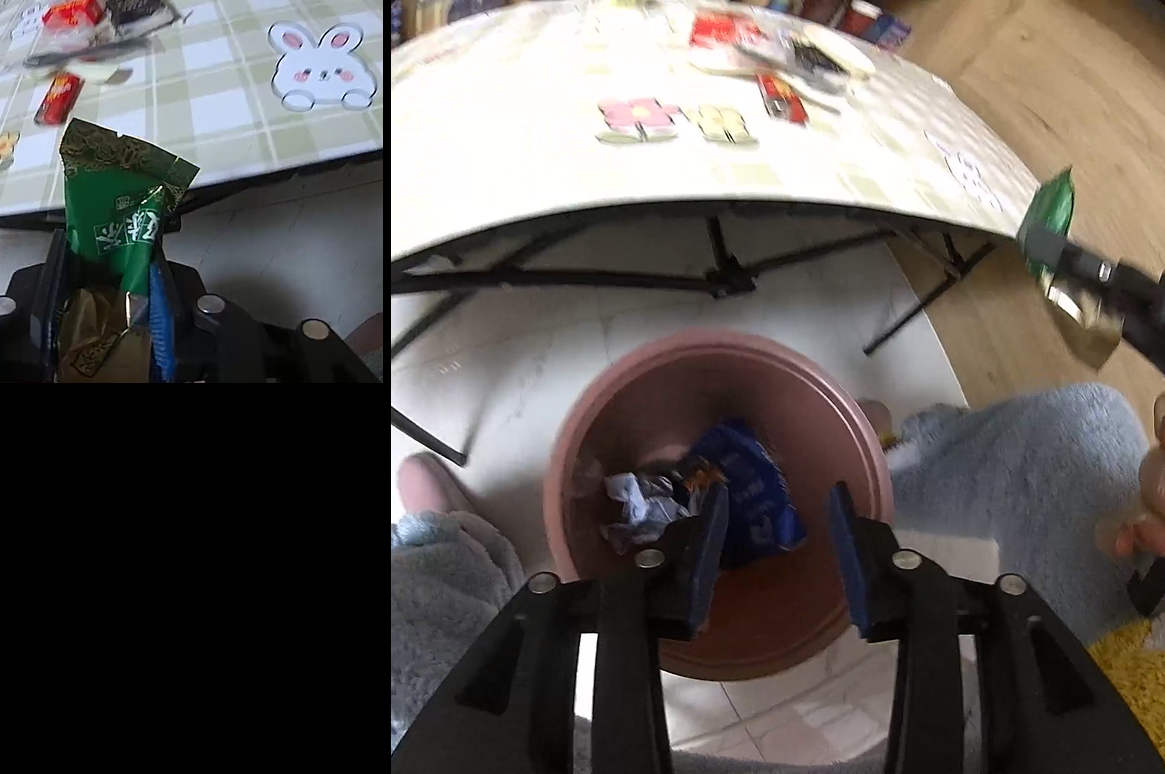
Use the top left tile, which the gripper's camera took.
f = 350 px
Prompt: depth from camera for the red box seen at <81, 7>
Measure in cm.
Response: Approximately 29.6 cm.

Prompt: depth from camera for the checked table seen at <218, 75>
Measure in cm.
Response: Approximately 23.1 cm.

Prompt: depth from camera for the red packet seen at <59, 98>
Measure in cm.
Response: Approximately 24.2 cm.

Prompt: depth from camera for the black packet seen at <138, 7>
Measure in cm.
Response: Approximately 27.7 cm.

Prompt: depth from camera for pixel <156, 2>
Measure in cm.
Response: Approximately 27.6 cm.

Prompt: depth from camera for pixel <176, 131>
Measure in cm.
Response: Approximately 21.1 cm.

